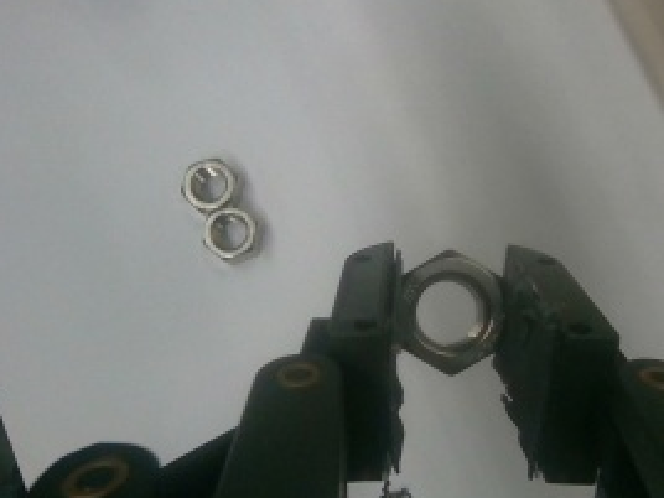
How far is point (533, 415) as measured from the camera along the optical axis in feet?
0.251

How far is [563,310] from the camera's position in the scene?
7.6cm

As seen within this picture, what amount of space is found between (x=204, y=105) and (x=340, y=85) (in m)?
0.060

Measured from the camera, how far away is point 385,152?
0.764ft

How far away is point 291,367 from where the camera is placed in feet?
0.247

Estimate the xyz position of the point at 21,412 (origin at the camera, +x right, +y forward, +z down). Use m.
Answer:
(-0.122, 0.227, 0.065)

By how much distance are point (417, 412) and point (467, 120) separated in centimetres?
12.7

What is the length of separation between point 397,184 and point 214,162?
76 mm

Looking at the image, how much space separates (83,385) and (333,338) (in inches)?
7.25

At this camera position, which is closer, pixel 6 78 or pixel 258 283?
pixel 258 283

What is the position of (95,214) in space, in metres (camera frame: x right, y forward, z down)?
(-0.098, 0.238, -0.014)

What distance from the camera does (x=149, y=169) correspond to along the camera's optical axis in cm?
23.9

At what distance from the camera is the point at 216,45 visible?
0.808 ft

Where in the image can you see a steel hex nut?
[447, 313]

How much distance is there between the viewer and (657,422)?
5.9 cm

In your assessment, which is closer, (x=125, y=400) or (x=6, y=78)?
(x=125, y=400)

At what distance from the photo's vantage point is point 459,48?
23.8 centimetres

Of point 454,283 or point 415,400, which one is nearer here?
point 454,283
